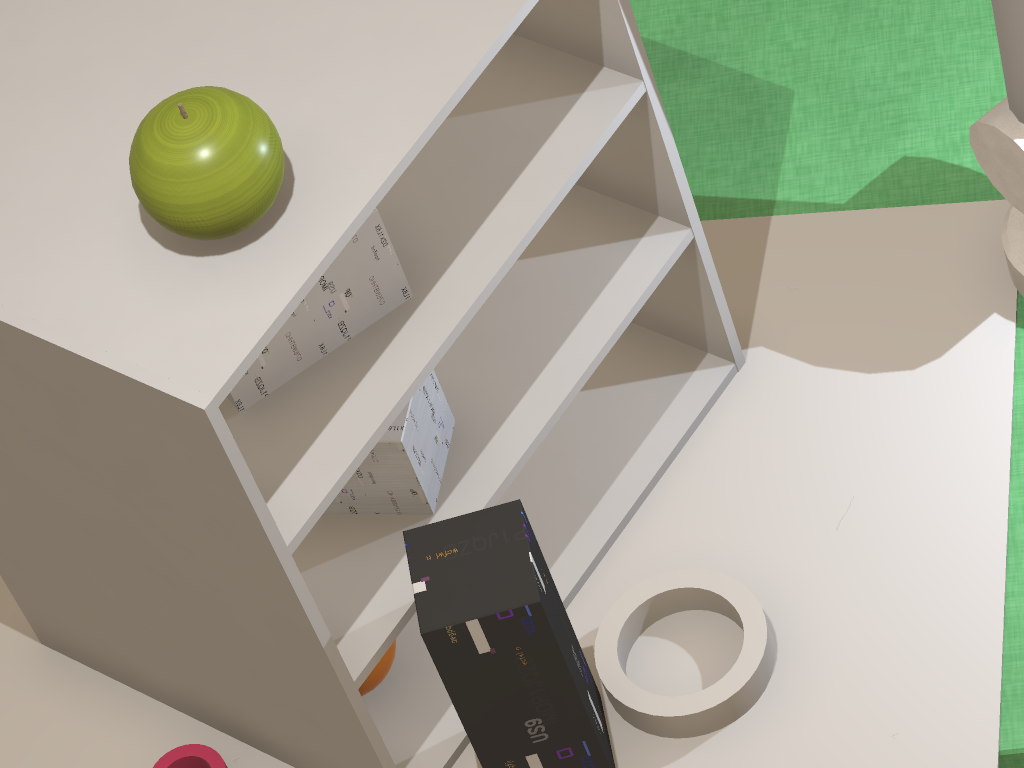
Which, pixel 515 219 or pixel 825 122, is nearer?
pixel 515 219

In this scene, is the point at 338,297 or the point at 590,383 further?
the point at 590,383

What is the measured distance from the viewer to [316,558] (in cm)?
235.6

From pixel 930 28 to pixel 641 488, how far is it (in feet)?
1.305

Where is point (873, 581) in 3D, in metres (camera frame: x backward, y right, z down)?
(-2.429, 0.214, 0.117)

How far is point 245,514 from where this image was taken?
7.114 ft

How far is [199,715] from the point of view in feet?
8.126

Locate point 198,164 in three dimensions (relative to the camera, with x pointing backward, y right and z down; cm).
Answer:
(-209.9, -16.0, -11.2)

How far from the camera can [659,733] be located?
2.396m

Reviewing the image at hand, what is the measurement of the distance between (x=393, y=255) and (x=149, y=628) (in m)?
0.303

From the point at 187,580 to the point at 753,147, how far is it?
0.557 meters

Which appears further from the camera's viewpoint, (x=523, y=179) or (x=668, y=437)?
(x=668, y=437)

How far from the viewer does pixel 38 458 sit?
90.11 inches

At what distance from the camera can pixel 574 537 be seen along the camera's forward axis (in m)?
2.490

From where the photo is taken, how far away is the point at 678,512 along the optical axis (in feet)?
8.180

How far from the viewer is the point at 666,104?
2.698 meters

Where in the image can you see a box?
(505, 642)

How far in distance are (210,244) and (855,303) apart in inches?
21.60
